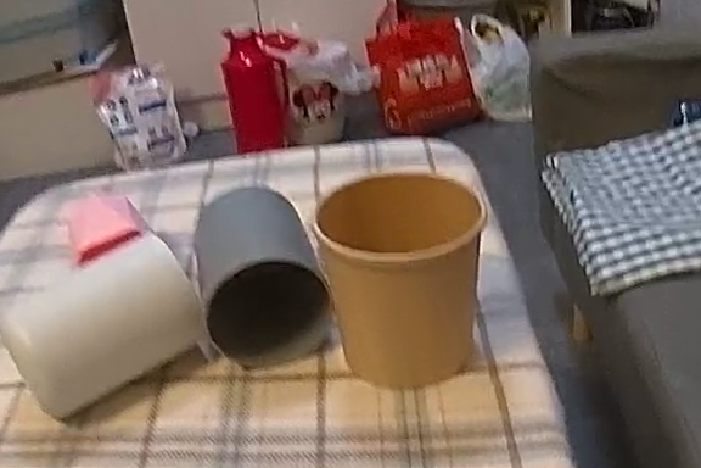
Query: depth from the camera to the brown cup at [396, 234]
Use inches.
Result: approx. 16.3 inches
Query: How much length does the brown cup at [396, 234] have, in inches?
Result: approx. 4.6 inches
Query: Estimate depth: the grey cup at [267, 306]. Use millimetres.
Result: approx. 452 millimetres
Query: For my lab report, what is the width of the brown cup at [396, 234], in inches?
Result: approx. 2.9 inches
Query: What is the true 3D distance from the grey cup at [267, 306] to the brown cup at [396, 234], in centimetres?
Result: approx. 9.2 centimetres
